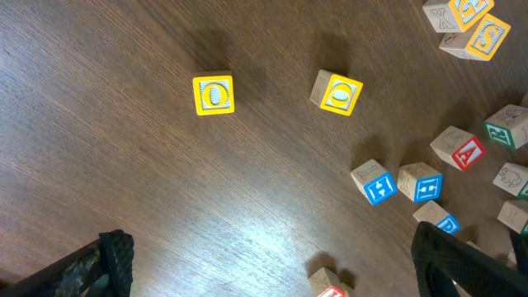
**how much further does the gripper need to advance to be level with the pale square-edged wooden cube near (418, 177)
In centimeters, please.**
16.6 cm in the pointing direction.

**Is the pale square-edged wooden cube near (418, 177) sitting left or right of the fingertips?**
My answer: right.

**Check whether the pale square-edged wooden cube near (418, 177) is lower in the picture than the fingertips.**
No.

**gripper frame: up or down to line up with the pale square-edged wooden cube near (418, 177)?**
It's down.

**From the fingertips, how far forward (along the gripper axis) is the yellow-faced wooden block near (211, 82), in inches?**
Roughly 5.4 in.

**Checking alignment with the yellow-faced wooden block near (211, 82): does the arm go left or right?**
The yellow-faced wooden block near (211, 82)? left.

